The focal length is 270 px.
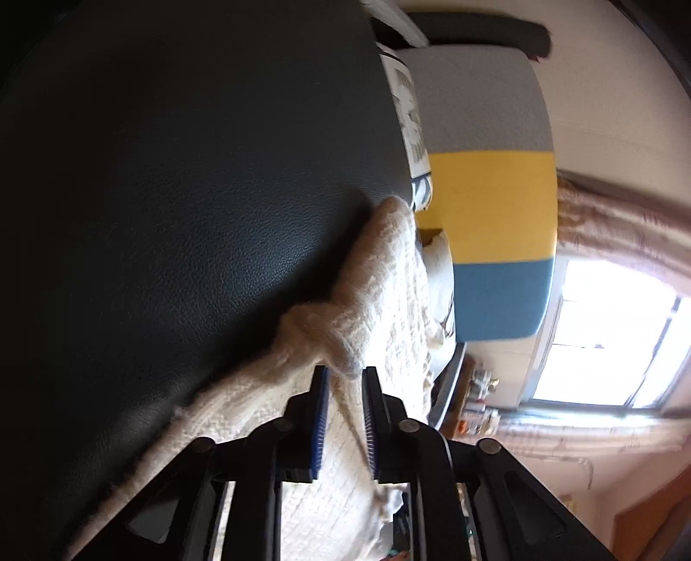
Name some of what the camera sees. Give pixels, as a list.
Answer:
- curtain [621, 215]
- bright window [613, 336]

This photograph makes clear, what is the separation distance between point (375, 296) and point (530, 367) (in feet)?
5.229

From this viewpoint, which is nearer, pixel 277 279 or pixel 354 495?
pixel 277 279

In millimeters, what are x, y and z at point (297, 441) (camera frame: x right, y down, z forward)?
(-14, 40, 67)

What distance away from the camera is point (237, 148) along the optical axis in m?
0.101

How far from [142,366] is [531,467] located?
269.3cm

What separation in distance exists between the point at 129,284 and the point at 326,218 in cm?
12.3

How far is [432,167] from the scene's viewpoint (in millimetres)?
670

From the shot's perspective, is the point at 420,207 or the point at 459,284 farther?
the point at 459,284

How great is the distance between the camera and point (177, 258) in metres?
0.086

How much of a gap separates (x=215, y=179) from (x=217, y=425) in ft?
0.346

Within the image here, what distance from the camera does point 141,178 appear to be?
0.068 meters

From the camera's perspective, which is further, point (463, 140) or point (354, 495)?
point (463, 140)

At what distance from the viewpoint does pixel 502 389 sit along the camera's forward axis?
54.79 inches

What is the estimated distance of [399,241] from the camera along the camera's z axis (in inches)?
7.63

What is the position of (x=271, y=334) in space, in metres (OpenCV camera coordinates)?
(-0.038, 0.018, 0.132)

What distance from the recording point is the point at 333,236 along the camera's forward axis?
0.562 feet

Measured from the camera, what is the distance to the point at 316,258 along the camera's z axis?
0.521 feet
